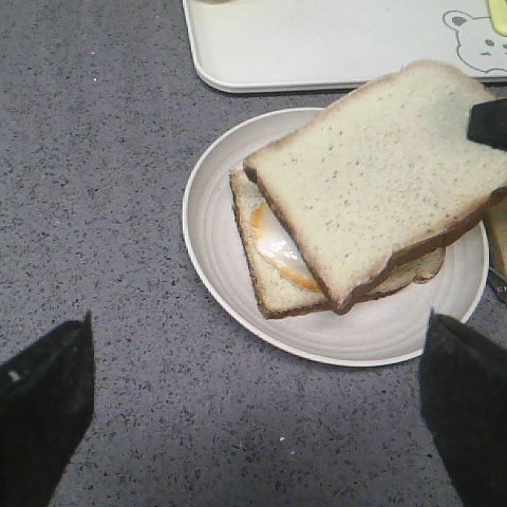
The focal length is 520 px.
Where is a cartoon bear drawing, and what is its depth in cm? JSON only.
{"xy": [488, 52], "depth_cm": 48.8}
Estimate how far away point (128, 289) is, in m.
0.32
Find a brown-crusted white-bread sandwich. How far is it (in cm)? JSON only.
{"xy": [379, 182], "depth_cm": 28.8}
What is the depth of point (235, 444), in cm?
27.5
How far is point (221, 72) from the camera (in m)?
0.43
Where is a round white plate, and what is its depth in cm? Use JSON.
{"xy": [382, 332], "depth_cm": 31.6}
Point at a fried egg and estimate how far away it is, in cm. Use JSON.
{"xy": [277, 247], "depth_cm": 31.7}
